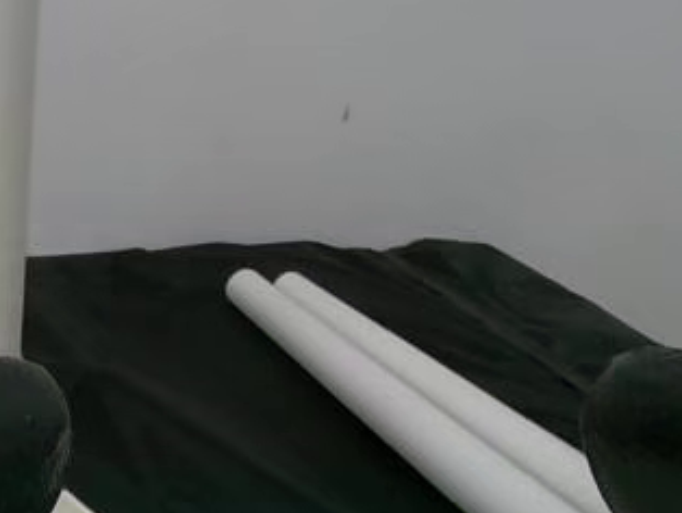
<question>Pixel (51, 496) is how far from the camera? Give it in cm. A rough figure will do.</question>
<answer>Roughly 9 centimetres.</answer>
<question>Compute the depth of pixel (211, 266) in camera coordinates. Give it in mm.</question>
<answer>Roughly 522 millimetres.</answer>
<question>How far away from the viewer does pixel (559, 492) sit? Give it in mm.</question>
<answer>Roughly 368 millimetres.</answer>
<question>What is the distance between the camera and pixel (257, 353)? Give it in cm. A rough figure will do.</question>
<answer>Roughly 45 centimetres.</answer>
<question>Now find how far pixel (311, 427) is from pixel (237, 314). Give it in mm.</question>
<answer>Roughly 101 millimetres.</answer>
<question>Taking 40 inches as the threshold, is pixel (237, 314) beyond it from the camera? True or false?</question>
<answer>False.</answer>
